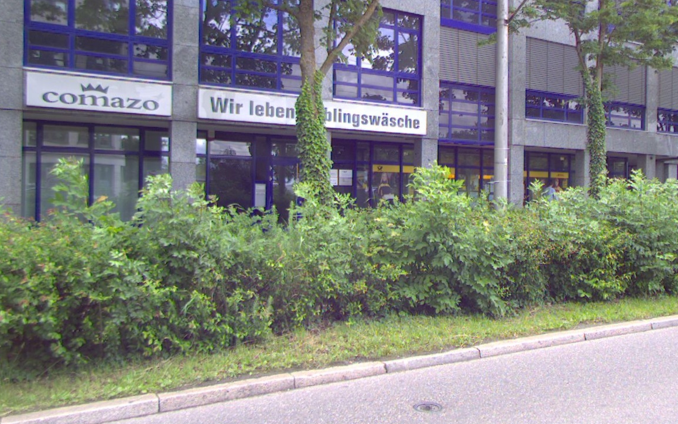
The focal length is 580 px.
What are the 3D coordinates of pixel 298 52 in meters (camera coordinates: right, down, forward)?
(-0.80, -3.07, 11.47)

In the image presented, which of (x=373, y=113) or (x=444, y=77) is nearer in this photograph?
(x=373, y=113)

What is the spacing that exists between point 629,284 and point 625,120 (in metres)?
17.0

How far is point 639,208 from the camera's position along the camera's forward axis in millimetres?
7880

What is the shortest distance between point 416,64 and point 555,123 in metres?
6.23

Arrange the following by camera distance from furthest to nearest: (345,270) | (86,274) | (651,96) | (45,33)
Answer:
(651,96)
(45,33)
(345,270)
(86,274)

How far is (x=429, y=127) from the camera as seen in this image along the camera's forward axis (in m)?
17.9

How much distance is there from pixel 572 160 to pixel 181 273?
765 inches

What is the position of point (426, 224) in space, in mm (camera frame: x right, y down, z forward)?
(970, 129, 6292)

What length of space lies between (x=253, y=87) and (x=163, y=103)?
7.64 feet

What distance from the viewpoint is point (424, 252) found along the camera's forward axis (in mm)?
6452

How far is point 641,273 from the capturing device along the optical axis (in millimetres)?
7767

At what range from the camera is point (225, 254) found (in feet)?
17.7

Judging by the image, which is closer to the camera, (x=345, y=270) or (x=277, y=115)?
(x=345, y=270)

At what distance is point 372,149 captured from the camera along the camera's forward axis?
76.2 ft

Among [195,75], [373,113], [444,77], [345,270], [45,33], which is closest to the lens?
[345,270]

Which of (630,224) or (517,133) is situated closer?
(630,224)

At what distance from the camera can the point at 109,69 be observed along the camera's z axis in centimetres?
1386

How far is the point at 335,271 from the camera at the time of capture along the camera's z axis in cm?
596

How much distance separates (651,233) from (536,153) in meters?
21.5

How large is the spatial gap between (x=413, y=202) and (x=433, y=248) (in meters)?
0.54

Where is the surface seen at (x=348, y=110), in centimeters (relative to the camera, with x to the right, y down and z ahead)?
(29, -280, 1646)

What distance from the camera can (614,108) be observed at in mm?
22169
